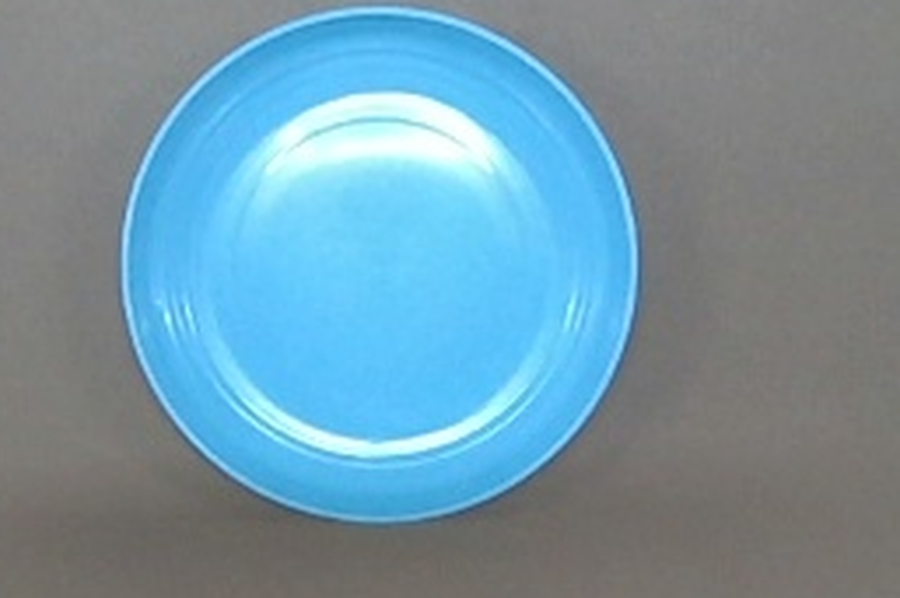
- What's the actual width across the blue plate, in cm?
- Around 19.6 centimetres
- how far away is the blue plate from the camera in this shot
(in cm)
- Around 53.8 centimetres
